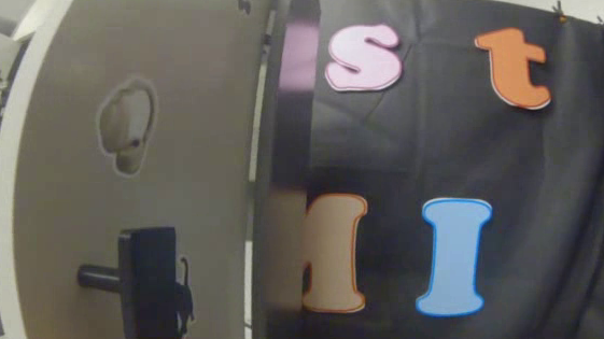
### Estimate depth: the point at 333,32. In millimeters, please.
It's roughly 853mm from the lens.

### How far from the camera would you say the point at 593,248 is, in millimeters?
598mm from the camera.

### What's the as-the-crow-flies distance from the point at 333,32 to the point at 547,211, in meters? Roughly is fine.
0.74m or so.

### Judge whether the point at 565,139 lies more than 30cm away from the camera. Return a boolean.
True

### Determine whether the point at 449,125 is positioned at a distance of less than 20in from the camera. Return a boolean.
False

